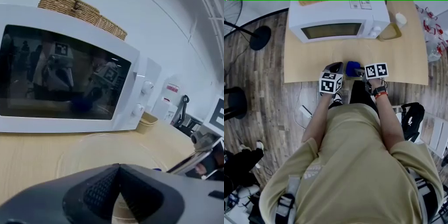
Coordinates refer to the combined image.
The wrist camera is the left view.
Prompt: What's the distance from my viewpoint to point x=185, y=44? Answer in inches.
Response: 56 inches.

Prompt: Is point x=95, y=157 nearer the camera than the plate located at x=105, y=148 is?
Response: Yep.

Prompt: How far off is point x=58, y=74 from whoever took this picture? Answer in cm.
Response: 18 centimetres.

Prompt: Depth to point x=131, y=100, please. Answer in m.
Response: 0.26 metres.

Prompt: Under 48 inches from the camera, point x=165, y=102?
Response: Nope.

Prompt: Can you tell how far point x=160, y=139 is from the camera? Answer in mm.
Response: 392 millimetres.

